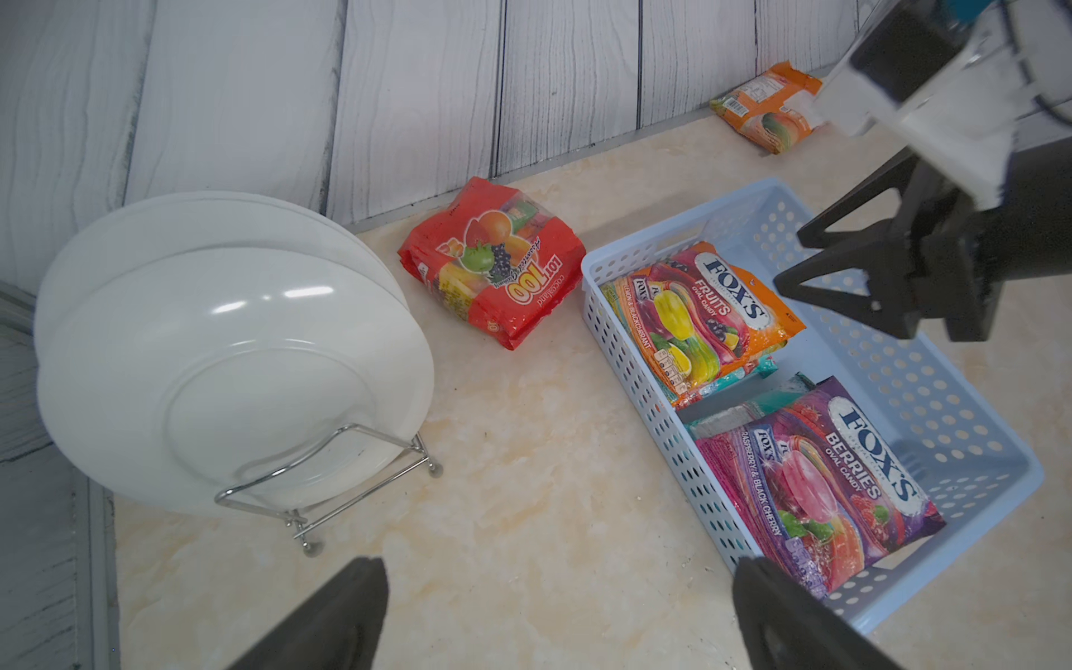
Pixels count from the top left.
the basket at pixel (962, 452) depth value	33.9 cm
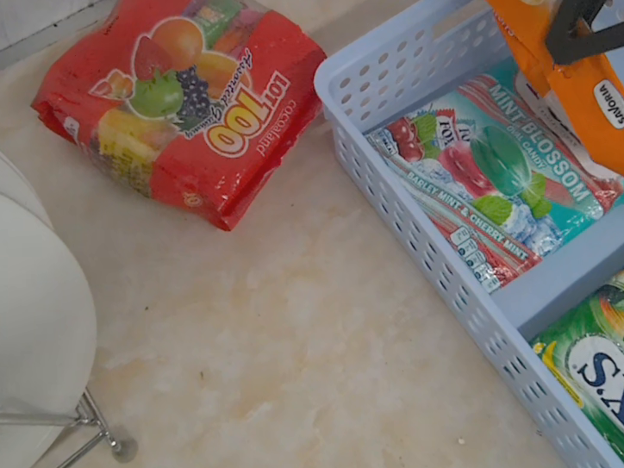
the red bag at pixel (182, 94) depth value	37.1 cm
